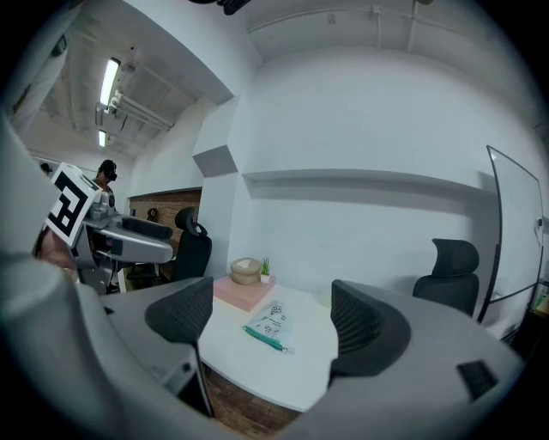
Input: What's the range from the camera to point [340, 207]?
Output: Maybe 29.2 in.
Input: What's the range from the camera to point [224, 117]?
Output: Maybe 31.3 in.
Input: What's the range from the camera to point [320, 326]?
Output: Maybe 16.2 in.
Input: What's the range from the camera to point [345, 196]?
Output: Maybe 29.0 in.
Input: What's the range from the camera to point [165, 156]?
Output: Maybe 66.1 in.
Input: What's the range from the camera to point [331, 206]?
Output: Maybe 30.2 in.
